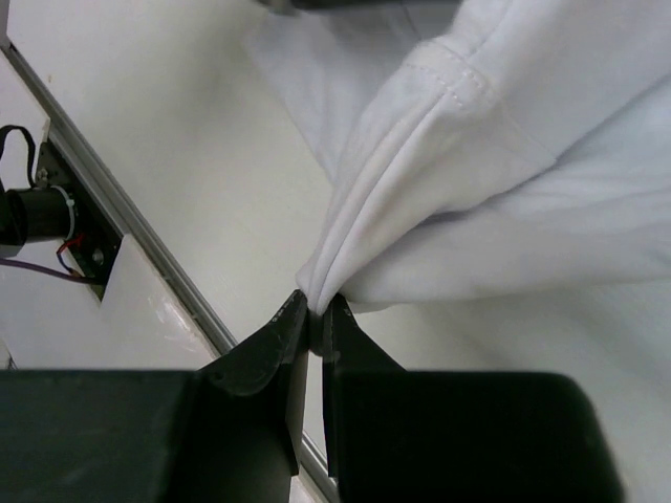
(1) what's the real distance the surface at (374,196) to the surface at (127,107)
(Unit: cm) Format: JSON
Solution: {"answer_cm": 37.8}
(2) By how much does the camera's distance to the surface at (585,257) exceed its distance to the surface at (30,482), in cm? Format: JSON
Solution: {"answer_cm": 15.7}
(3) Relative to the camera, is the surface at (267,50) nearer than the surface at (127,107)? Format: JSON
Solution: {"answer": true}
